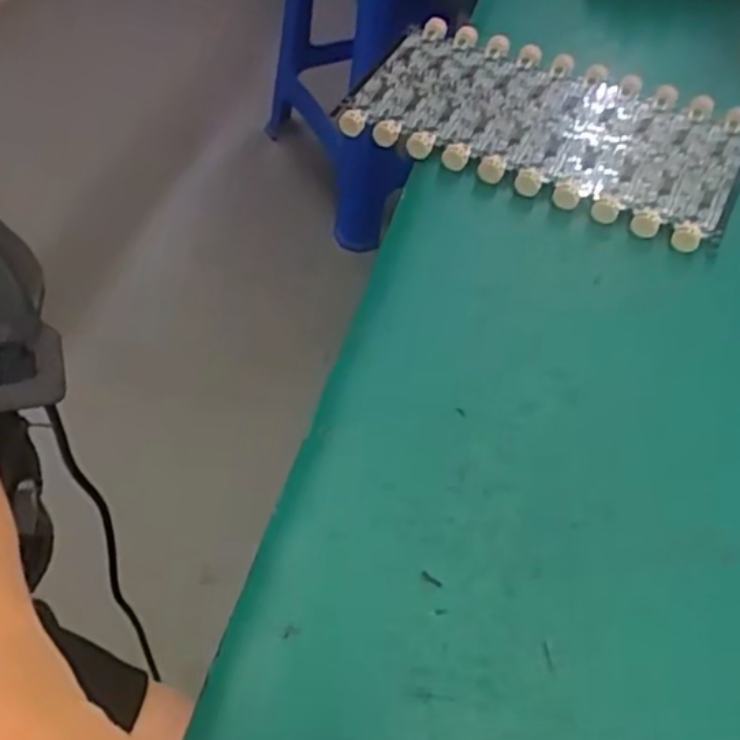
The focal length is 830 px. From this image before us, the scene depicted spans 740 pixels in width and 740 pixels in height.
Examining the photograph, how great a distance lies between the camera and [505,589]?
23.1cm

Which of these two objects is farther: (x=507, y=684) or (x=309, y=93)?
(x=309, y=93)

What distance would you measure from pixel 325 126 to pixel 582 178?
3.674ft

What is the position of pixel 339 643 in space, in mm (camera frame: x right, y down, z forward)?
(-8, 72, 222)

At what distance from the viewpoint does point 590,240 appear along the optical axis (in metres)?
0.319

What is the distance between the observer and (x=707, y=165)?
0.334 meters

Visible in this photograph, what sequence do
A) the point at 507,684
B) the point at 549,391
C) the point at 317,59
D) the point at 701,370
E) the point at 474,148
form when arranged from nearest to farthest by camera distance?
1. the point at 507,684
2. the point at 549,391
3. the point at 701,370
4. the point at 474,148
5. the point at 317,59

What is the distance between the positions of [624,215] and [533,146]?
4.8 centimetres

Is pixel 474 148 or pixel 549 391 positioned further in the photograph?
pixel 474 148

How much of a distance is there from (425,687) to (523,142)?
0.220 metres

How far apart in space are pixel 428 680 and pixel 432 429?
7.7cm

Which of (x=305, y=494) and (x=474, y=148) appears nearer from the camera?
(x=305, y=494)

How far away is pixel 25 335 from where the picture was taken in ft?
0.506

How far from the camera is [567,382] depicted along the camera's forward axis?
276 millimetres

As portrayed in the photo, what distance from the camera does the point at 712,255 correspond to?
31.4cm

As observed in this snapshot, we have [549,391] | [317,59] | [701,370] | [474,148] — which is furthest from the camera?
[317,59]

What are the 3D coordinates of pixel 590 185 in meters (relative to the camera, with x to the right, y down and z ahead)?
(0.087, -0.073, 0.326)

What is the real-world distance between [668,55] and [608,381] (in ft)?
0.679

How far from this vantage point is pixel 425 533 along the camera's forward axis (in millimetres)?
242

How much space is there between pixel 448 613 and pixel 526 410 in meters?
0.074

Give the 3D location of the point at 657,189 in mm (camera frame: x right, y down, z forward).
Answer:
(113, -71, 326)

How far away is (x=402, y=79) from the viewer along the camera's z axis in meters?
0.365

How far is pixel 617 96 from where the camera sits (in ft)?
1.169
